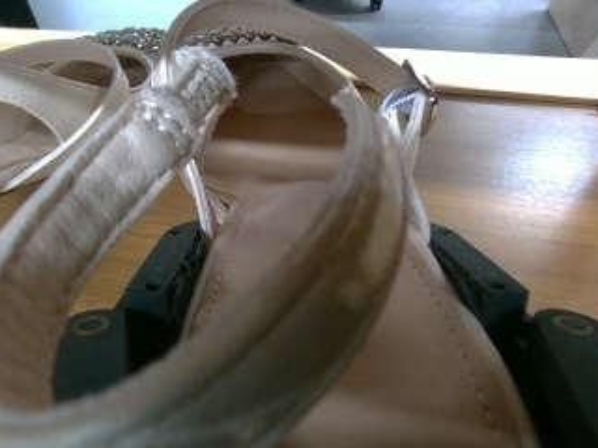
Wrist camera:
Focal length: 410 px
<question>Is the bottom shelf at (x=533, y=178) nearer than 10 centimeters to the camera or not?</question>
<answer>no</answer>
<question>how far away is pixel (x=79, y=28) from the camera in this shot
(Unit: centimetres)</question>
<answer>122.9</answer>
<question>checking depth order, pixel (x=516, y=316) or pixel (x=436, y=58) nearer the camera?</question>
<answer>pixel (x=516, y=316)</answer>
<question>Work out how far pixel (x=578, y=109) is from the camera's viewpoint. (Unit: centimetres)</question>
<answer>23.7</answer>
<question>Depth estimate for pixel (x=458, y=103), please. (Unit: centimetres)</question>
<answer>24.0</answer>
<question>Estimate, in the real 3D scene, the distance from the bottom shelf at (x=533, y=178) to pixel (x=79, y=28). (Unit: centimetres)</question>
<answer>143.5</answer>
<question>Estimate, in the real 3D scene, the distance from pixel (x=49, y=36) to pixel (x=436, y=58). (Unit: centimetres)</question>
<answer>28.9</answer>
